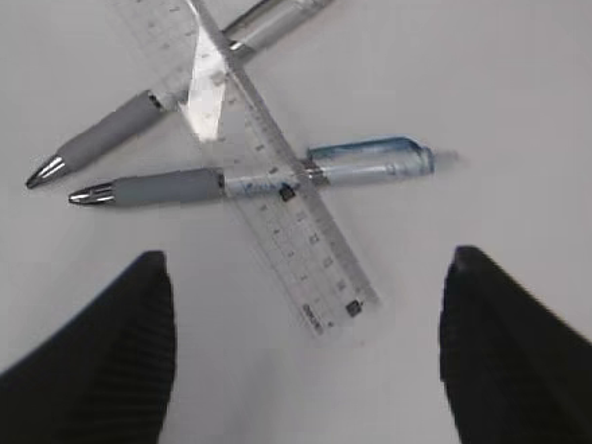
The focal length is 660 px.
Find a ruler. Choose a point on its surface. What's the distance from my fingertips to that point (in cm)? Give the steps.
Where the fingertips would meet: at (306, 268), depth ≈ 12.1 cm
Ruler: at (203, 81), depth ≈ 26.0 cm
Forward = object depth - fingertip depth = 26.0 - 12.1 = 13.9 cm
Right of the fingertips ≈ -4.2 cm
Down from the fingertips ≈ -4.5 cm
Distance = √(forward² + right² + down²) = √(13.9² + (-4.2)² + (-4.5)²) = 15.2 cm
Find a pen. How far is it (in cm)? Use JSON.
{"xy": [280, 12], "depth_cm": 25.7}
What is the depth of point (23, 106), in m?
0.250
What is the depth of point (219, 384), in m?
0.254
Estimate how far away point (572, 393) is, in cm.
7.4
